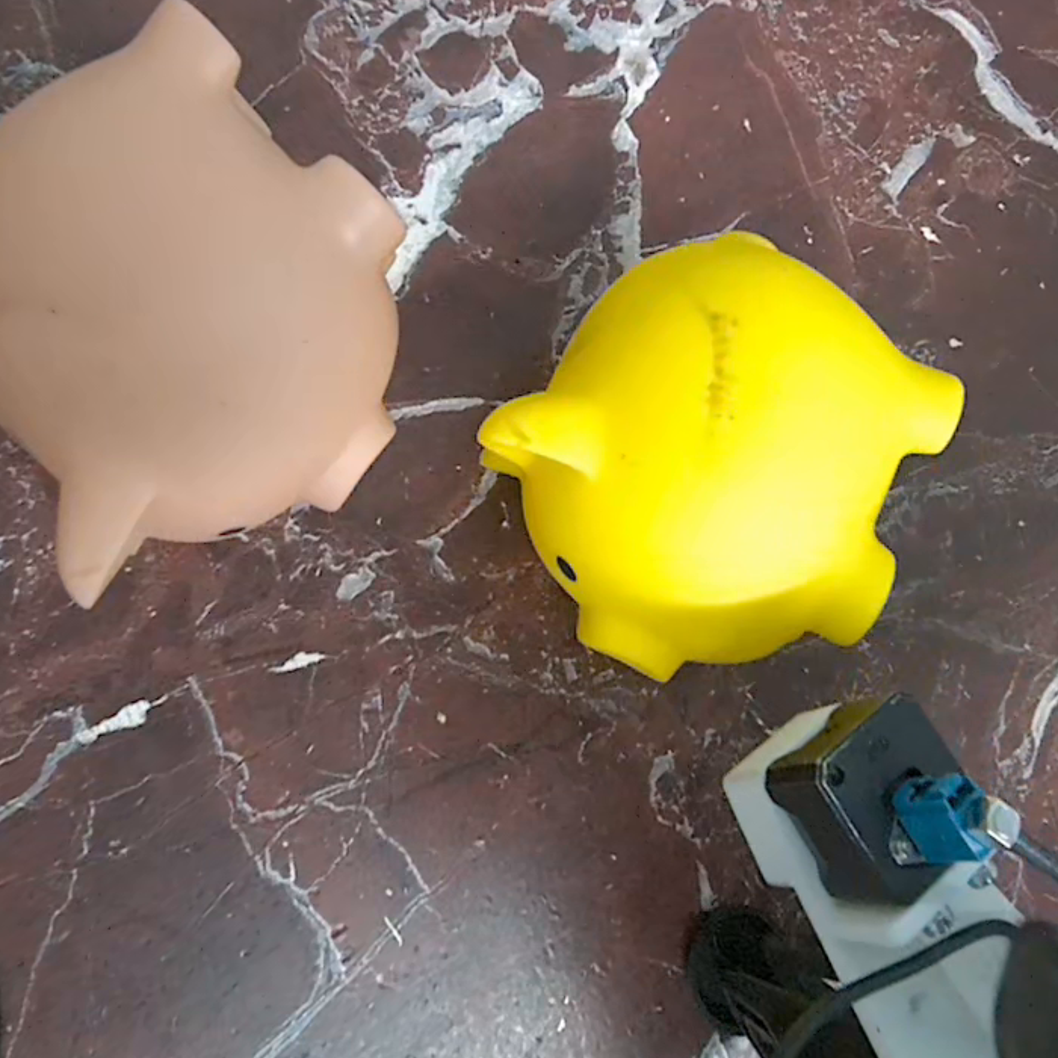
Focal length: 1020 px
How wide must the gripper open to fit around the bright yellow plastic piggy bank? -> 4.1 inches
How much distance separates the camera from the bright yellow plastic piggy bank? -> It's roughly 10.0 inches from the lens.
